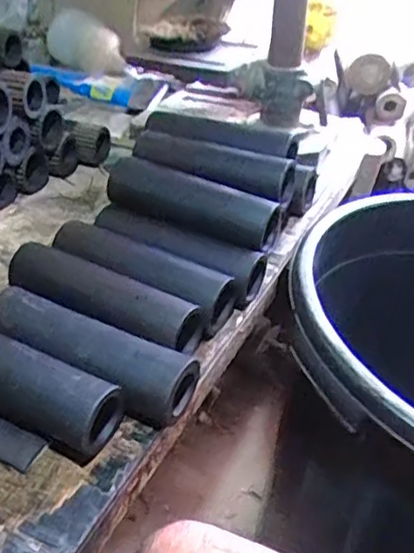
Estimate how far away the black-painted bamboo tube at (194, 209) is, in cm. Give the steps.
Edge pixels: (109, 175), (279, 230)
Real size ≈ 17.9 cm
Apparent size = √((279 − 109)² + (230 − 175)²) = 179 px
Focal length ≈ 620 px
Depth = focal length × real size / apparent size = 620 × 17.9 / 179 = 62.0 cm
